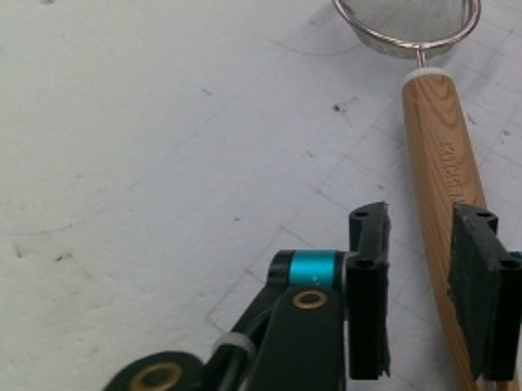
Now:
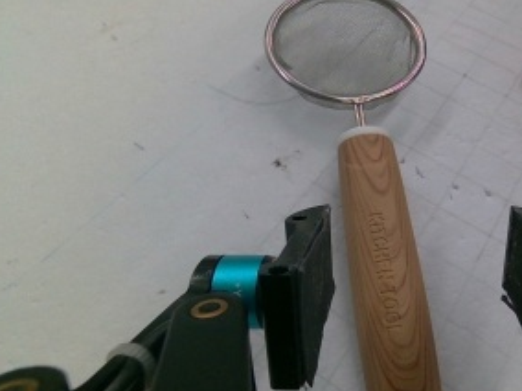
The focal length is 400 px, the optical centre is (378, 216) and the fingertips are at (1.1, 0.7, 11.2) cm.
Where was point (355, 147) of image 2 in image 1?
[423, 85]
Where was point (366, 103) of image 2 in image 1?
[426, 50]
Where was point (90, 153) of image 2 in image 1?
[163, 97]
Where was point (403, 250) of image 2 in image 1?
[472, 179]
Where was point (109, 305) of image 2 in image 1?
[189, 229]
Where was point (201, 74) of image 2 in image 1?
[259, 28]
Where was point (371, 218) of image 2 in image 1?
[442, 148]
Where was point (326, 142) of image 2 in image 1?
[382, 90]
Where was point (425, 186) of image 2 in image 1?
[477, 131]
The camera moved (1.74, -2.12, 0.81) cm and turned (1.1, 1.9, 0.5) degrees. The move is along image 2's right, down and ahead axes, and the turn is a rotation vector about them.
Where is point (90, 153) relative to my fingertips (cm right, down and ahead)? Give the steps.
In image 1: (163, 97)
Lens distortion: small
Corrected for the turn = (163, 97) rotated by (-1.1, -1.9, -0.5) degrees = (146, 105)
Shift in x = 146 - 90 = 56 px
Pixels from centre = 146 - 378 = -232 px
Depth = (focal length * move right - pixels from centre * move ahead) / shift = (400 * 1.74 - (-232) * 0.81) / 56 = (696 - (-187.92)) / 56 = 883.92 / 56 = 15.8 cm
Right of the camera = (x - centre x) * depth / focal length = (90 - 378) * 15.8 / 400 = -11.4 cm
Down from the camera = (y - centre y) * depth / focal length = (153 - 216) * 15.8 / 400 = -2.5 cm
Offset = (right, down, depth) - fingertips = (-11.4, -2.5, 15.8) - (1.1, 0.7, 11.2) = (-12.5, -3.2, 4.6) cm
Between the fingers? no
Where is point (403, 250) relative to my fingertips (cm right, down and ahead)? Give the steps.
In image 1: (472, 179)
Lens distortion: small
Corrected for the turn = (472, 179) rotated by (-1.1, -1.9, -0.5) degrees = (458, 186)
Shift in y = 186 - 250 = -64 px
Pixels from centre = 186 - 216 = -30 px
Depth = (focal length * move down - pixels from centre * move ahead) / shift = (400 * (-2.12) - (-30) * 0.81) / (-64) = (-848 - (-24.3)) / (-64) = -823.7 / (-64) = 12.9 cm
Right of the camera = (x - centre x) * depth / focal length = (403 - 378) * 12.9 / 400 = 0.8 cm
Down from the camera = (y - centre y) * depth / focal length = (250 - 216) * 12.9 / 400 = 1.1 cm
Offset = (right, down, depth) - fingertips = (0.8, 1.1, 12.9) - (1.1, 0.7, 11.2) = (-0.3, 0.4, 1.7) cm
Between the fingers? maybe
